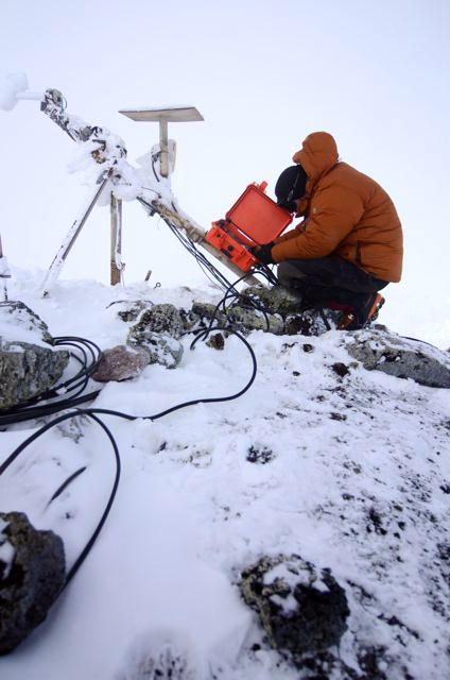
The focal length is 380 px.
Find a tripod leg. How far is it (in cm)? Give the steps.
Pixel: (71, 239)
Endpoints: (42, 296), (108, 172)
Span in pixels = sqrt((108 - 42)^2 + (296 - 172)^2) = 140 px
Real span ≈ 76.1 cm
Depth = focal length * real span / span in pixels = 380 * 76.1 / 140 = 206.6 cm
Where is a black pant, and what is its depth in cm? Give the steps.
Pixel: (329, 281)
Endpoints: (277, 272), (386, 285)
Span in pixels = sqrt((386 - 277)^2 + (285 - 272)^2) = 110 px
Real span ≈ 55.7 cm
Depth = focal length * real span / span in pixels = 380 * 55.7 / 110 = 192.4 cm
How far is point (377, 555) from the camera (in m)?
0.793
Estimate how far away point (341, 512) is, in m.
0.852
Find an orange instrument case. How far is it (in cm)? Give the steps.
Pixel: (248, 226)
Endpoints: (224, 254), (272, 200)
Span in pixels = sqrt((272 - 224)^2 + (254 - 200)^2) = 72 px
Real span ≈ 40.2 cm
Depth = focal length * real span / span in pixels = 380 * 40.2 / 72 = 212.2 cm
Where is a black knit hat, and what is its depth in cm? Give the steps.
Pixel: (291, 187)
Endpoints: (283, 207), (298, 165)
Span in pixels = sqrt((298 - 283)^2 + (207 - 165)^2) = 45 px
Real span ≈ 22.8 cm
Depth = focal length * real span / span in pixels = 380 * 22.8 / 45 = 192.5 cm
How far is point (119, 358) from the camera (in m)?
1.242
